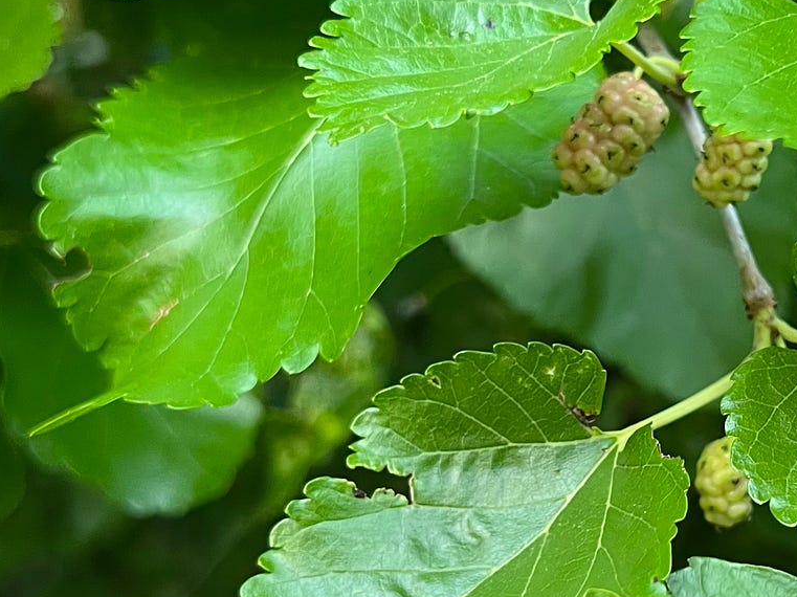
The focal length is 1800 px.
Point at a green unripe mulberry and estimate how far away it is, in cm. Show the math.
Position in the image: (610, 133)
Edge pixels: (565, 186), (651, 86)
Size in pixels = √((651 - 565)² + (186 - 86)²) = 132 px
Real size ≈ 1.4 cm
Depth = focal length · real size / size in pixels = 1800 · 1.4 / 132 = 19.1 cm
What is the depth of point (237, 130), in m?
0.19
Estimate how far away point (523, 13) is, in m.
0.18
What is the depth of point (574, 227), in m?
0.24
